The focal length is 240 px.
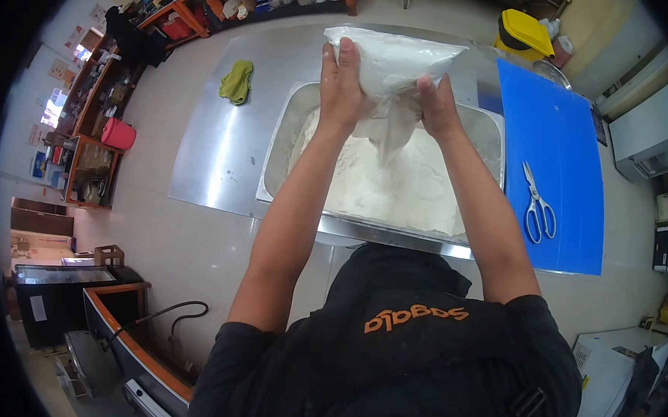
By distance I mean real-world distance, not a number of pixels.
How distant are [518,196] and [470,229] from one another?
0.260 m

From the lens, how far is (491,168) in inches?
17.83

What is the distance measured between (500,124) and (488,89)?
30.9cm

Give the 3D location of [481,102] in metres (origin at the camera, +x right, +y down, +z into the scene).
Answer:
(0.456, -0.344, 0.580)

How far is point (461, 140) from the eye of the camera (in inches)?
11.02

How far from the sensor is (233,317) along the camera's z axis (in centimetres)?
25.6

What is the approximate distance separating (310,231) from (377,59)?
238 mm

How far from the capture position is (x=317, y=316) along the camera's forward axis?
26.0 cm

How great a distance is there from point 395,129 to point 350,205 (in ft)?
1.009

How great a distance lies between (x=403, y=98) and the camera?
26.8 cm

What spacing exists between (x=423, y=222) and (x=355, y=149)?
0.259m

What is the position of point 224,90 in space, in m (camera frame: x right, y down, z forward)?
(-0.414, -0.438, 0.729)

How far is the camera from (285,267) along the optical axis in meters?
0.300

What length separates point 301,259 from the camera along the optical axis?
1.089 feet

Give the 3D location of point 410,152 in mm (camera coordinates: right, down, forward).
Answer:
(199, -151, 589)

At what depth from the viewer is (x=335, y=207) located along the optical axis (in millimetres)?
619

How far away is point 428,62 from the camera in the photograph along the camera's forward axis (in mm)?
203
